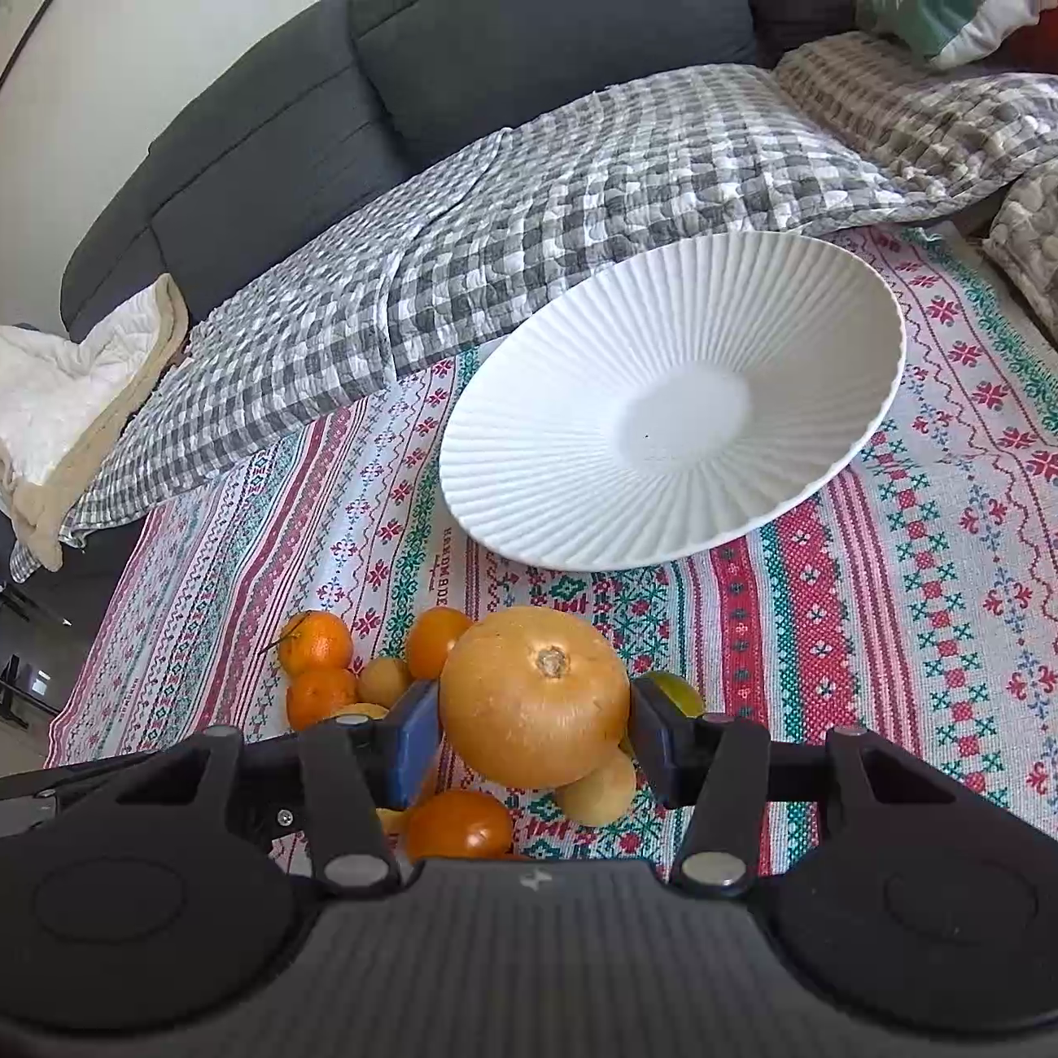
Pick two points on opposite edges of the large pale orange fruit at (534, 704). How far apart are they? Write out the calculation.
Physical size ≈ 4.3 cm
Opposite edges: (534, 607), (534, 789)
Apparent size = 789 - 607 = 182 px
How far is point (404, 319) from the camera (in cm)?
42.1
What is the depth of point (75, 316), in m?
1.184
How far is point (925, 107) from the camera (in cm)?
25.1
